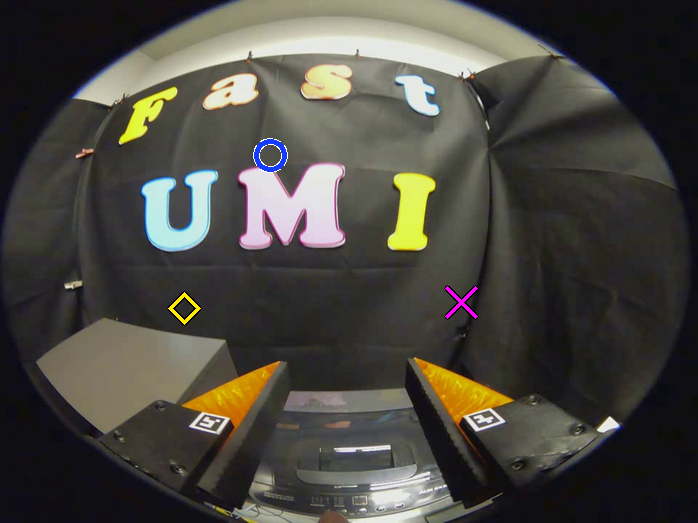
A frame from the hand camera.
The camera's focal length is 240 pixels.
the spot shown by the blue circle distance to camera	0.588 metres
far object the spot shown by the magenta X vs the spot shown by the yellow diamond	the spot shown by the magenta X
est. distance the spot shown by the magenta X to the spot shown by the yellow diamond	0.945 metres
